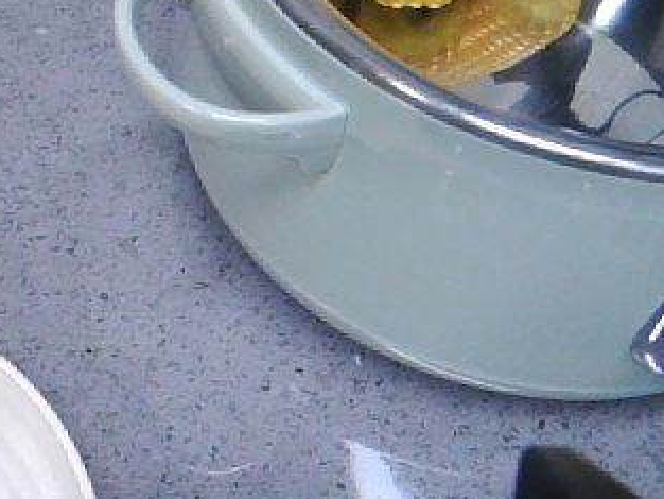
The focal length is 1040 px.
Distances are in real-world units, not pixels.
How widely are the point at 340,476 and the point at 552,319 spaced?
0.297ft

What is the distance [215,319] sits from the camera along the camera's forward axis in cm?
35.8

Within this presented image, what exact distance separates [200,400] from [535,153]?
0.150m

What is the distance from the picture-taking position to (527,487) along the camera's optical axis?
0.383 feet

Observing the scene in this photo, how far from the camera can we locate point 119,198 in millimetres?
379

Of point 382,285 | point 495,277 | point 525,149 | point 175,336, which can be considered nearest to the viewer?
point 525,149

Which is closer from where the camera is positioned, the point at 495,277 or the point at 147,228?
the point at 495,277

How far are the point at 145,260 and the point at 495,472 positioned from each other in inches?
5.42

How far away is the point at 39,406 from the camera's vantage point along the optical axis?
0.304 meters

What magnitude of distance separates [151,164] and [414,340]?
133 millimetres

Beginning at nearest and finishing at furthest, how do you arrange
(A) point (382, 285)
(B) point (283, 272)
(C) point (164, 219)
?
(A) point (382, 285), (B) point (283, 272), (C) point (164, 219)

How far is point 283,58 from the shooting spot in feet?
0.866

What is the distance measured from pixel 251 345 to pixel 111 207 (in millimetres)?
75

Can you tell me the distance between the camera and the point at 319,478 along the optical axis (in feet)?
1.094

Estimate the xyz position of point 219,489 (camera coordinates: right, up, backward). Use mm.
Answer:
(-35, -75, -327)

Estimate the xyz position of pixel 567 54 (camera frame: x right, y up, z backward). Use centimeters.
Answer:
(8.7, 7.3, -40.6)

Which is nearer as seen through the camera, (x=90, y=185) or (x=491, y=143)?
(x=491, y=143)

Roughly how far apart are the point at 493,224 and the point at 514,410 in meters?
0.110

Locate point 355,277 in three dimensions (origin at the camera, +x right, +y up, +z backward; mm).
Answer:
(7, -8, -304)

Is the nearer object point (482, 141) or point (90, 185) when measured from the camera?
point (482, 141)

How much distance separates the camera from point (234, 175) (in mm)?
315

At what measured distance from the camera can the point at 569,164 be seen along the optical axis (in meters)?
0.244

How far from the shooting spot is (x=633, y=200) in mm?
250
